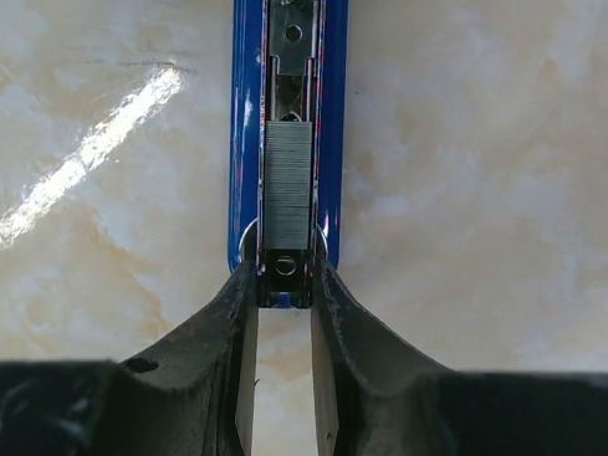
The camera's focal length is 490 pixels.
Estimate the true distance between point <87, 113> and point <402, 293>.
12.2 cm
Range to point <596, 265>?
18.6 cm
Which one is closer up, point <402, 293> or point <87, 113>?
Point <87, 113>
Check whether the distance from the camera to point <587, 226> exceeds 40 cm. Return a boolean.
False
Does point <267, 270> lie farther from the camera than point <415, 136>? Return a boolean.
False
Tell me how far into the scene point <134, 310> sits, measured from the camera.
16.7 cm
